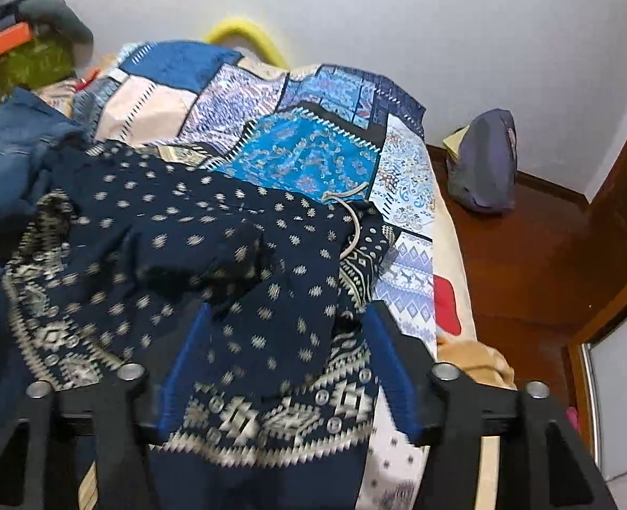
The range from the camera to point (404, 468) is 235 millimetres.
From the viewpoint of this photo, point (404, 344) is 92 millimetres away.
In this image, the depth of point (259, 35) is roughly 1128 millimetres.
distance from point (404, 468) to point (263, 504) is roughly 122 millimetres
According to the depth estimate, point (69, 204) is 285 millimetres from the camera.
